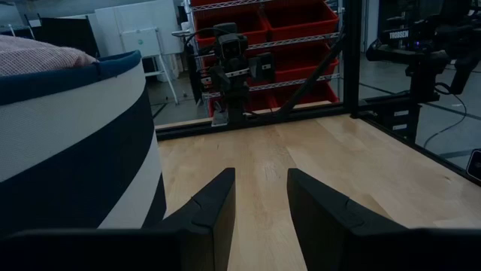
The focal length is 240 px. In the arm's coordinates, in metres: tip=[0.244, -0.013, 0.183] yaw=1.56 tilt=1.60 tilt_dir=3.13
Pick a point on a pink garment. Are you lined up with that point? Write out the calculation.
Pink garment: pixel (28, 56)
Spot straight below the gripper: below the picture
Error right in the picture ~ -0.100 m
Error up in the picture ~ 0.018 m
Picture right, in the arm's axes = (cos(yaw), sin(yaw)) = (cos(1.56), sin(1.56)) = (0.011, 1.000)
Picture up, in the arm's axes = (-sin(yaw), cos(yaw)) = (-1.000, 0.011)
Move = error right * picture right + error up * picture up = -0.100 * (0.011, 1.000) + 0.018 * (-1.000, 0.011) = (-0.019, -0.100) m
Goal = tip + move = (0.244, -0.013) + (-0.019, -0.100) = (0.225, -0.113) m
Distance to move = sqrt((-0.019)**2 + (-0.100)**2) = 0.102 m
Lined up (within 0.02 m)? 0.102 >= 0.02, so no
